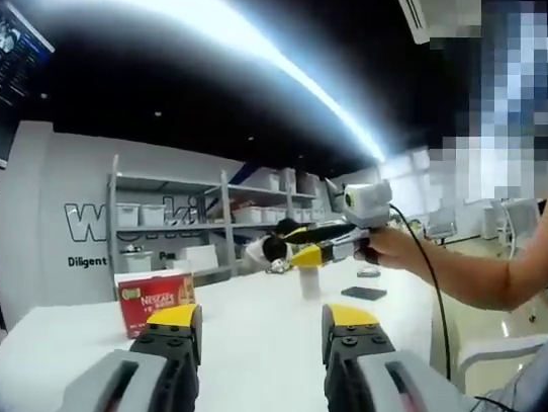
### In three-dimensional space, how far apart are the point at (312, 121) and the point at (222, 82)?
1.67 meters.

### In three-dimensional space, how far apart are the point at (338, 89) and the point at (210, 235)?
2.82 meters.

### In three-dimensional space, how far apart are the point at (219, 104) and the point at (87, 168)?
1.94 meters.

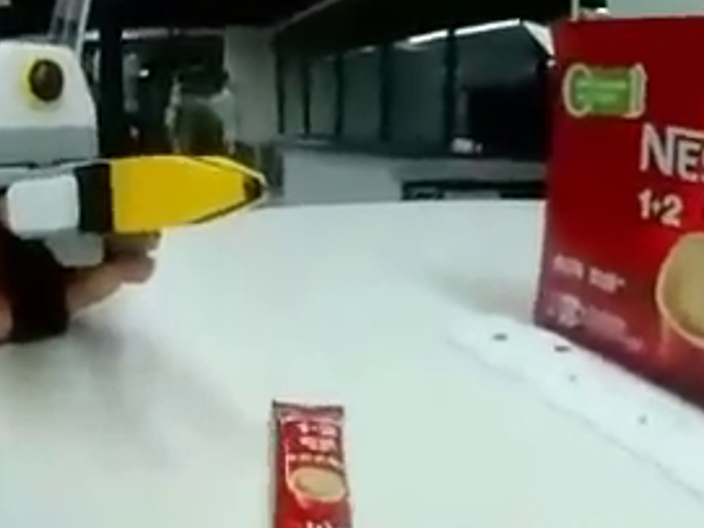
### In three-dimensional space, how far apart are the point at (687, 297) and the point at (640, 360)?
0.04 meters.

### In three-dimensional space, how far apart are the point at (440, 196) and the point at (216, 443)?
2.07 meters.

### In three-dimensional space, how far apart are the point at (203, 284) and the point at (398, 120)?
4.51 meters.

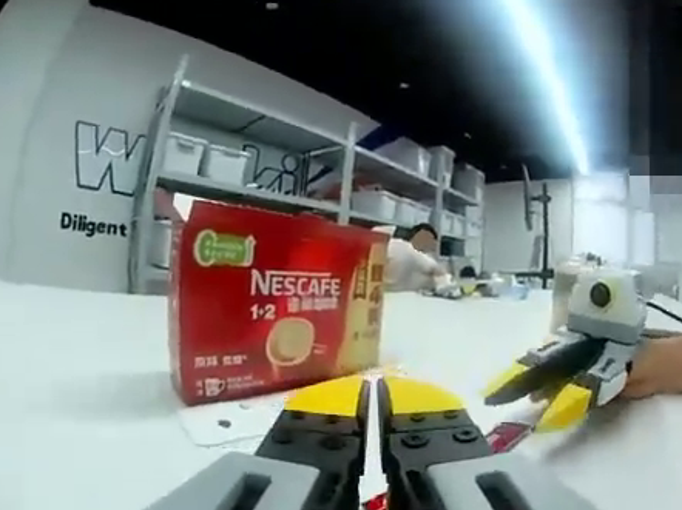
### In three-dimensional space, how far apart are the point at (148, 364) and the point at (320, 270)?
0.22 meters.

### In three-dimensional space, how far apart are the point at (500, 201) and the point at (576, 450)?
5.57 meters.

### In three-dimensional space, how far apart are the point at (499, 154) and the point at (621, 100)?
2.27 meters.

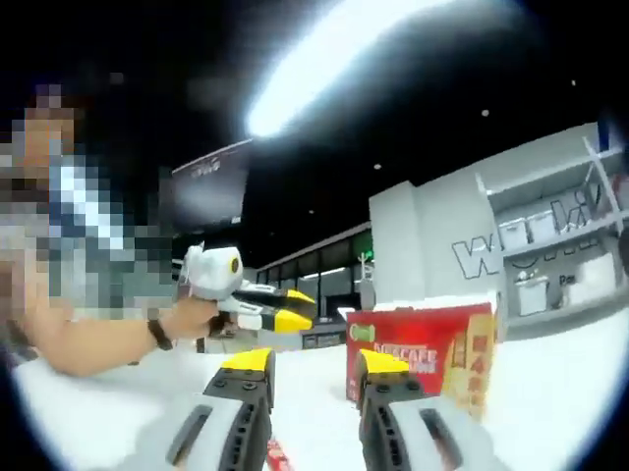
### In three-dimensional space, how far apart are the point at (279, 265) and the point at (451, 248)?
3.77 meters.

### In three-dimensional space, how far apart are the point at (322, 242) and the point at (371, 195)?
1.80 meters.

### In three-dimensional space, how far apart are the point at (166, 402) and the point at (186, 97)?
2.22 meters.

